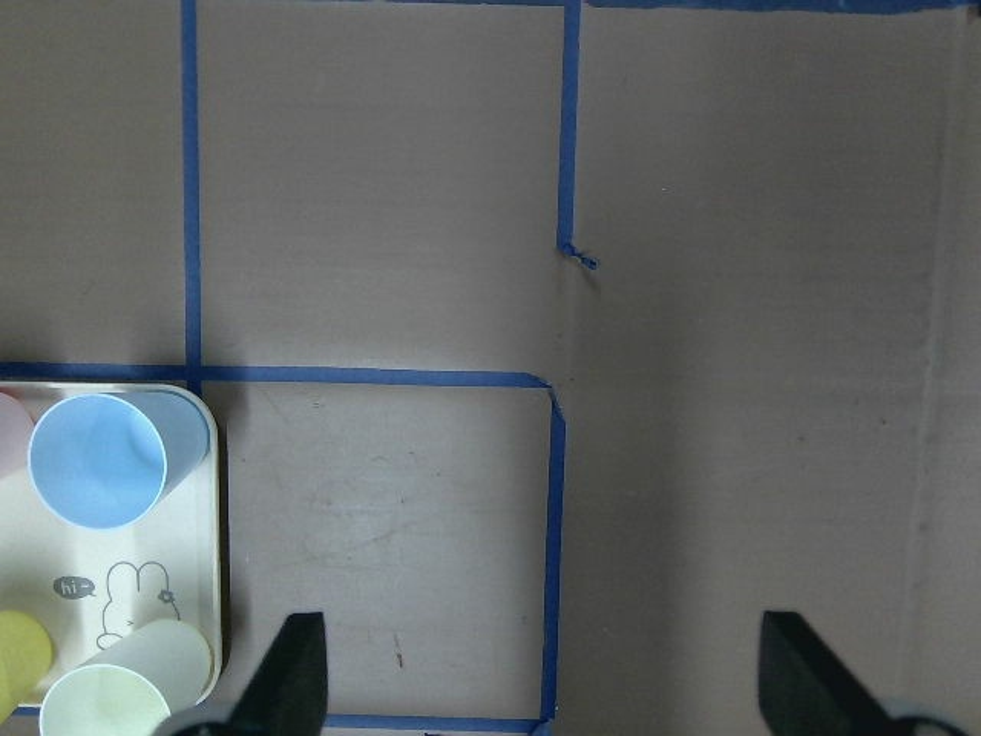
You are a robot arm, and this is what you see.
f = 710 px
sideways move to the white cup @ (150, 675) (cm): left: 21.2
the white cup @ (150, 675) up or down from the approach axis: down
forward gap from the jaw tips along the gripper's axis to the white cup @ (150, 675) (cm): 23.2
